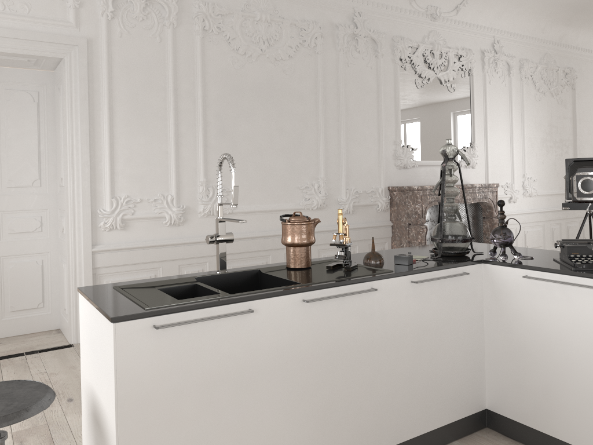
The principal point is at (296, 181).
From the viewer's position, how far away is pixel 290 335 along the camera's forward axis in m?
2.05

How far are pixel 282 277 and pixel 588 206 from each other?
459cm

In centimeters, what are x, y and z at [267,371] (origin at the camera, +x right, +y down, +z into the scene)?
(-11, 74, 199)

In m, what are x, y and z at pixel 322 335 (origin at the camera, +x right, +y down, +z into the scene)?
(0.11, 0.64, 2.14)

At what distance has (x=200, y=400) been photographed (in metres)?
1.84

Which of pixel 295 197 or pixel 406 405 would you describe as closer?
pixel 406 405

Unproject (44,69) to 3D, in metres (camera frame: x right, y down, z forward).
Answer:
(-2.33, -1.04, 4.73)

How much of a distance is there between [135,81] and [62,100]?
64 centimetres

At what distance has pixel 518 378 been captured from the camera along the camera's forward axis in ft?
8.30

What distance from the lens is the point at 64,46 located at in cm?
431

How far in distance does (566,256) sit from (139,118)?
3619 mm

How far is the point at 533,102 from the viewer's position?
790cm

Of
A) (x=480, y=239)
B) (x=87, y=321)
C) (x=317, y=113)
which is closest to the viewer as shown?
(x=87, y=321)

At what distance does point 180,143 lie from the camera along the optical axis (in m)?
4.86

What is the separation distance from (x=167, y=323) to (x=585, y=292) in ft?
5.84

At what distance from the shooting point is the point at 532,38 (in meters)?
7.88

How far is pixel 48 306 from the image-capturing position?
4747mm

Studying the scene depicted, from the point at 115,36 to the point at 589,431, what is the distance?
4403 mm

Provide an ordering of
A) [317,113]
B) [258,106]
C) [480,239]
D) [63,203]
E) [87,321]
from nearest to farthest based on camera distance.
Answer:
[87,321], [63,203], [258,106], [317,113], [480,239]

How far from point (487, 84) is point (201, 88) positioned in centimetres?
437

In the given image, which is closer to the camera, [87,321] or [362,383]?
[87,321]

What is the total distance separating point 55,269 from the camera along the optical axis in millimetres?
4779

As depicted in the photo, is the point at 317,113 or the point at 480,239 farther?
the point at 480,239
